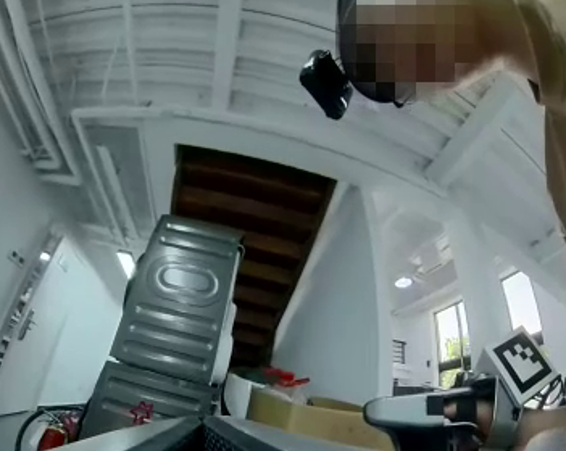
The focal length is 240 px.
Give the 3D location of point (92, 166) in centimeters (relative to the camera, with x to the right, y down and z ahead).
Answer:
(-149.3, -58.7, 164.8)

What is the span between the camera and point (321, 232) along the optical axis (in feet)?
7.851

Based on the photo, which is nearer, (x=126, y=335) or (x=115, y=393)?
(x=115, y=393)

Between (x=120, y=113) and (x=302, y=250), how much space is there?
1.786m

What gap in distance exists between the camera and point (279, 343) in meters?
2.555

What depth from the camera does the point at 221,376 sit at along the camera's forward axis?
918 millimetres

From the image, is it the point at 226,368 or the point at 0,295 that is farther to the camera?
the point at 0,295

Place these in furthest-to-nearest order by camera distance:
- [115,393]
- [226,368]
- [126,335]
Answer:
[226,368]
[126,335]
[115,393]

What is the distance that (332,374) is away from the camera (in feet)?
4.695

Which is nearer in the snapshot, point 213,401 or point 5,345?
point 213,401

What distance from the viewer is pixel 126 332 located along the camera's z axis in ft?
2.700

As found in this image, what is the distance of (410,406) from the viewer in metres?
0.195

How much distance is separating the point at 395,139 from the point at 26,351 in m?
3.766

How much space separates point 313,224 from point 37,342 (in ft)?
9.836

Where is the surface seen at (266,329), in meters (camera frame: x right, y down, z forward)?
(-0.132, 1.075, 2.409)

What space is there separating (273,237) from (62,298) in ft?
8.008

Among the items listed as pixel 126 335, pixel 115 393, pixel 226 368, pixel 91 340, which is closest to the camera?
pixel 115 393

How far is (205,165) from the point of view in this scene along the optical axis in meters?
1.904

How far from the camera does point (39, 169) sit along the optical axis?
61.73 inches

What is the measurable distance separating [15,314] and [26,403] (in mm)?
1065

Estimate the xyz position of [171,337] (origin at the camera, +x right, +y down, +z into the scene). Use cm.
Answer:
(-46.7, 47.6, 89.1)

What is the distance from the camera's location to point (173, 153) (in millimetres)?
1745

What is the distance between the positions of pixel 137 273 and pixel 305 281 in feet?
5.858
